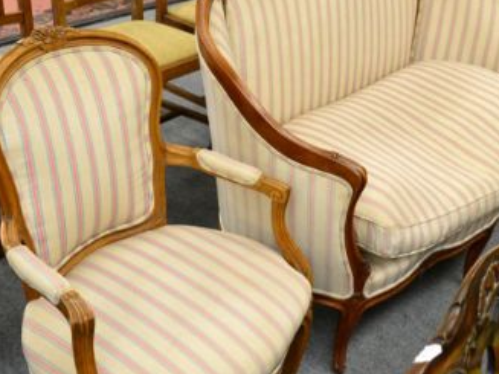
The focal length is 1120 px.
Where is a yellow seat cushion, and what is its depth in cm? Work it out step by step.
Pixel: (159, 41)
Endpoints: (103, 28), (196, 54)
Apparent size = sqrt((196 - 103)^2 + (54 - 28)^2) = 97 px
True size: about 29.3 cm
Depth = focal length * true size / apparent size = 1120 * 29.3 / 97 = 338.3 cm
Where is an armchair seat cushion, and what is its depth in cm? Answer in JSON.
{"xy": [170, 330], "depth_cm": 237.1}
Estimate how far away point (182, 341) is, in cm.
235.4
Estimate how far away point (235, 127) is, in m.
2.783
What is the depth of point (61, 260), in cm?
249.8
